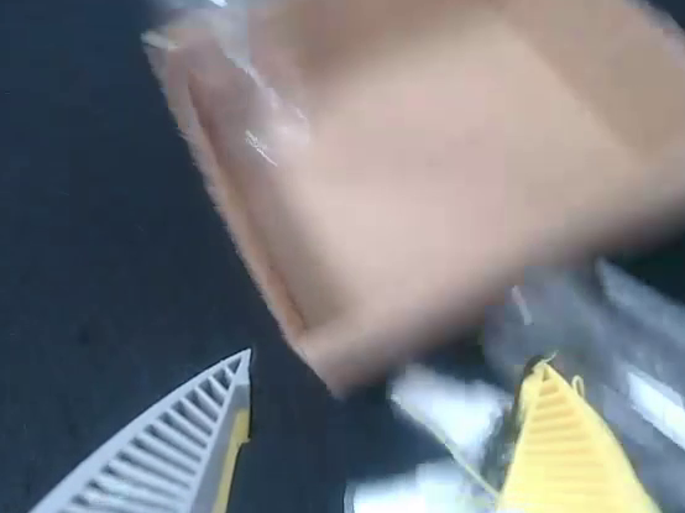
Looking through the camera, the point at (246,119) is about 26.3 cm away.
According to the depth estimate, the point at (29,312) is 24.3 cm from the camera.
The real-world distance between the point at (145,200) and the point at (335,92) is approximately 10.4 cm.
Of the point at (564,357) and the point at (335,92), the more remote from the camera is the point at (335,92).
